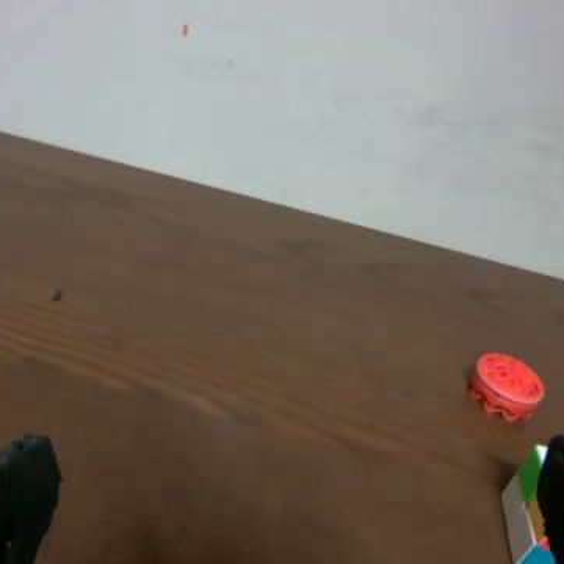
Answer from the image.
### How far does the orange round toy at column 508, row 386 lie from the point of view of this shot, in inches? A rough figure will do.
I'd estimate 15 inches.

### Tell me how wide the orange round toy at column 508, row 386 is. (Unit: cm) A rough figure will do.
Around 5 centimetres across.

